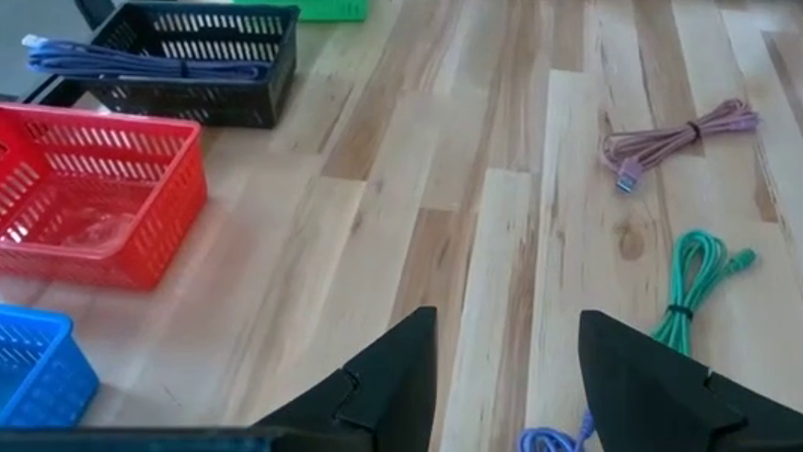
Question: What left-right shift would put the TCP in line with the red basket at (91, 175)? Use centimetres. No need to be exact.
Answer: left by 29 centimetres

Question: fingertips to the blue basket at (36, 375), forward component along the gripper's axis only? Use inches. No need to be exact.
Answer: approx. 4 inches

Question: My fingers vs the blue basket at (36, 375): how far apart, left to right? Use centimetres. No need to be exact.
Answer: left by 21 centimetres

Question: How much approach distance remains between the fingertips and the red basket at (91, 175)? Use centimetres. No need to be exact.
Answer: approx. 26 centimetres

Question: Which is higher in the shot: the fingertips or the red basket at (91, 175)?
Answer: the red basket at (91, 175)

